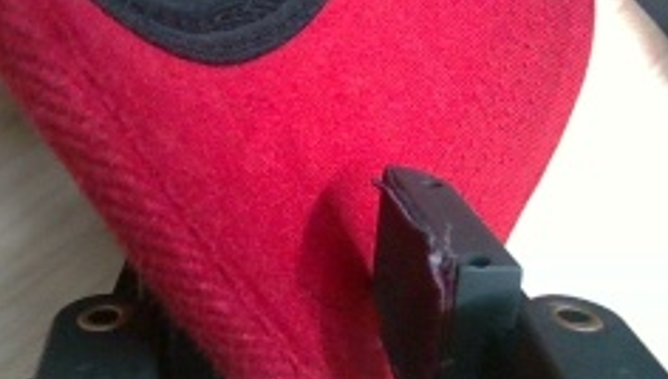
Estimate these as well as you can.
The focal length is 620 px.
Input: How much distance separates the camera from the curved red brim near column 284, row 145? Give it in cm. Round it. Answer in a sentence.
Output: The camera sees the curved red brim near column 284, row 145 at a depth of 10 centimetres.
Input: Between the curved red brim near column 284, row 145 and pixel column 103, row 106, how far is it? Give it in cm. Round it. Answer in a sentence.
Output: The distance of pixel column 103, row 106 from the curved red brim near column 284, row 145 is about 4 centimetres.
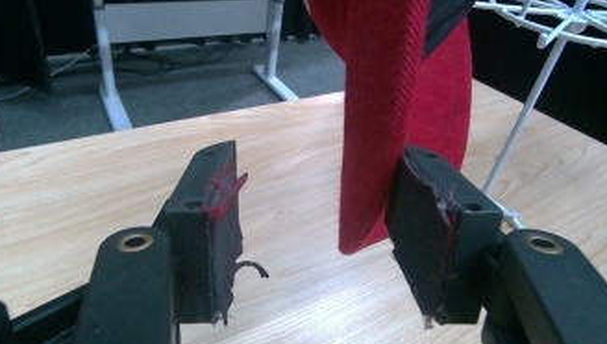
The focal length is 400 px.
Input: How much distance separates the camera from the red brim near column 402, row 80? Give it in cm. Round it. Answer in a sentence.
Output: The camera sees the red brim near column 402, row 80 at a depth of 9 centimetres.
Input: Between the red brim near column 402, row 80 and pixel column 498, row 167, how far is it? Give it in cm. Round it. Answer in a sentence.
Output: The distance of pixel column 498, row 167 from the red brim near column 402, row 80 is about 27 centimetres.
